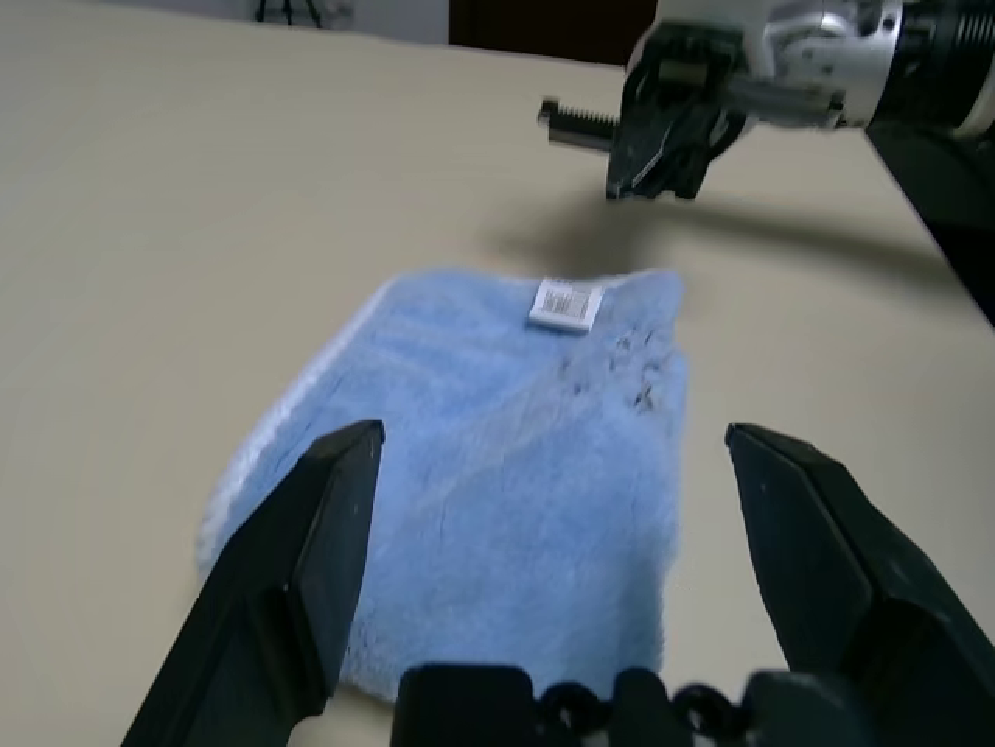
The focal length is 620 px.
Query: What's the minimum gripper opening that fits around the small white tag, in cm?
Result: 2.8 cm.
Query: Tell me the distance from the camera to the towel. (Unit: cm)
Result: 18.5 cm.
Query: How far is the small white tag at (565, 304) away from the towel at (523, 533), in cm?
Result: 11.7 cm.
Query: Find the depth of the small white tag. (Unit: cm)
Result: 27.0 cm.
